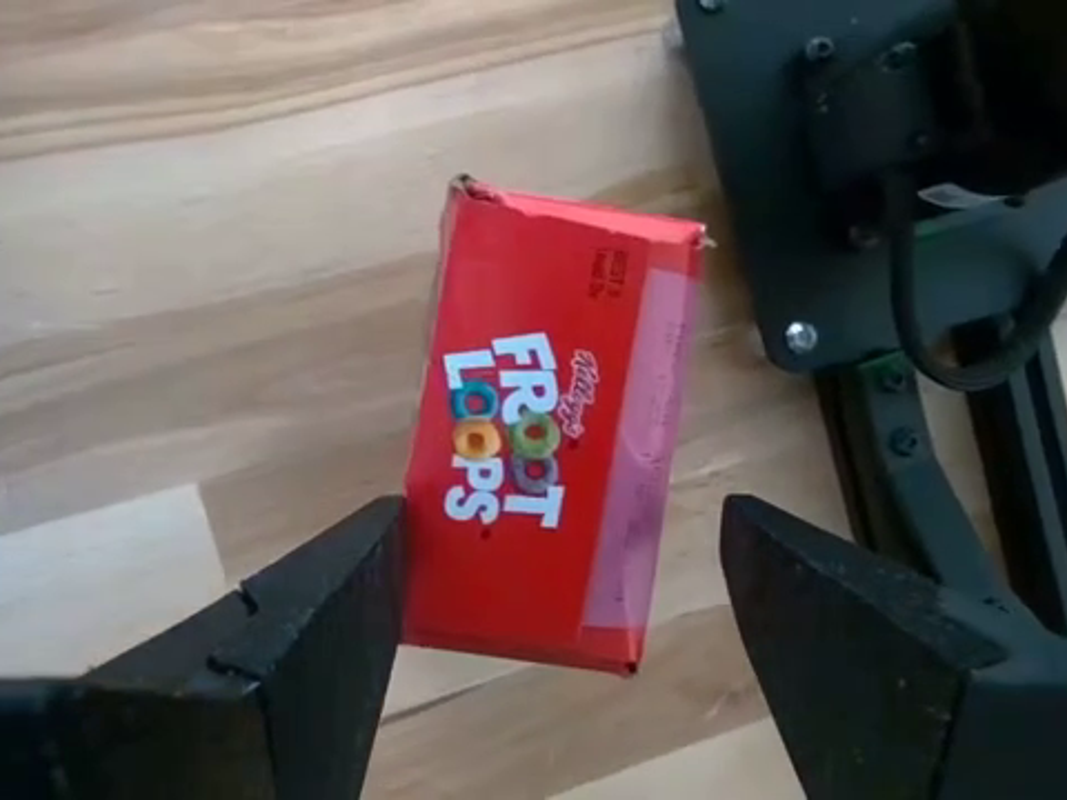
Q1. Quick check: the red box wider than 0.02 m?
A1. Yes

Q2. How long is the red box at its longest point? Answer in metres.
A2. 0.070 m

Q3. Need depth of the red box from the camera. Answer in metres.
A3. 0.107 m

